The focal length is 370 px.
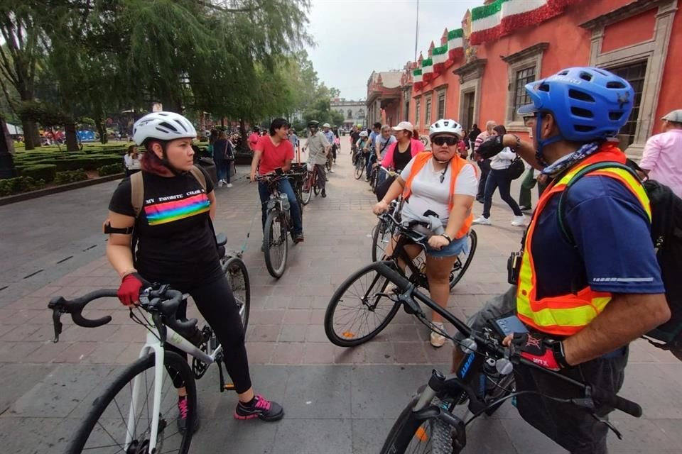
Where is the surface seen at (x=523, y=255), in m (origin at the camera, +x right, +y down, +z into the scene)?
(0.71, 0.11, 1.45)

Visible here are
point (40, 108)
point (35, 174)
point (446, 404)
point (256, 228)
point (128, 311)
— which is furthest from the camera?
point (40, 108)

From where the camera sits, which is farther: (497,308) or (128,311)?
(128,311)

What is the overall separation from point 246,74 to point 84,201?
6.09 metres

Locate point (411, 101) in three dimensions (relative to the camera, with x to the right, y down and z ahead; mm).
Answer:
(5966, -10582, 31531)

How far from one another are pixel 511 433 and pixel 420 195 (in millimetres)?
1747

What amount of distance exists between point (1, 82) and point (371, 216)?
2593 cm

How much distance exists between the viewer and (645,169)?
4434 mm

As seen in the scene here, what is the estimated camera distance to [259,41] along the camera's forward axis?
39.6ft

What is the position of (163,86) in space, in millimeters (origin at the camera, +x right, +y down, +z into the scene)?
(-5352, -4258, 11281)

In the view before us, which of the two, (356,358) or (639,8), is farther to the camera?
(639,8)

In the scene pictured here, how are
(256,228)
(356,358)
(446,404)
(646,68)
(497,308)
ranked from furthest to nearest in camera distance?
(646,68), (256,228), (356,358), (497,308), (446,404)

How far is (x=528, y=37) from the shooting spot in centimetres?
1273

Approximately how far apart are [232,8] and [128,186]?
12751 millimetres

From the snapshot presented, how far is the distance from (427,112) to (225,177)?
61.3 feet

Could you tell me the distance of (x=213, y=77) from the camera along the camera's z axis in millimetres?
11703

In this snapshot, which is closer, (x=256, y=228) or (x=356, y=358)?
(x=356, y=358)

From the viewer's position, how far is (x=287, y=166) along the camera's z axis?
17.0 feet

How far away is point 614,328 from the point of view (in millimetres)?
1104

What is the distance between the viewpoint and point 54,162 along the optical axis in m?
13.5

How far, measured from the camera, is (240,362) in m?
2.17

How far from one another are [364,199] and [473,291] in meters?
5.63

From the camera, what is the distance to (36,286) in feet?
14.3
